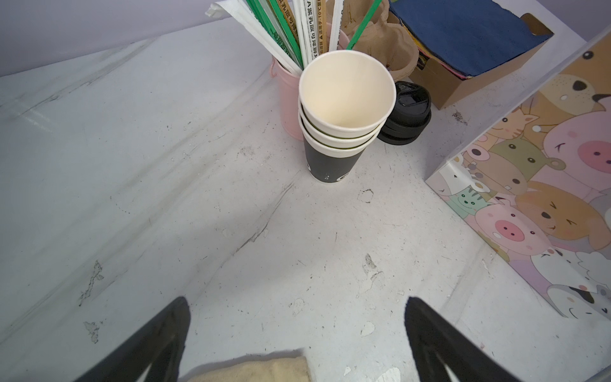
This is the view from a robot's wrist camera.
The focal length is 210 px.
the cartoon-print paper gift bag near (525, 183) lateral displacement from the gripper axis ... 22 cm to the right
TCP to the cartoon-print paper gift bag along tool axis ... 12 cm
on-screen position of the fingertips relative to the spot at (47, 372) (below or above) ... above
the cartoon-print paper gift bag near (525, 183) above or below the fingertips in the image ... above
